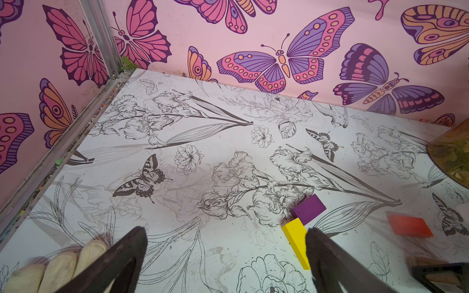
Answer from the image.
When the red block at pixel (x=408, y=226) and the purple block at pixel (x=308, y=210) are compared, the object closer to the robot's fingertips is the purple block.
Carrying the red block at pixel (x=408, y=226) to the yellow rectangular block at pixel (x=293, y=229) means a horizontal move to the left in the frame.
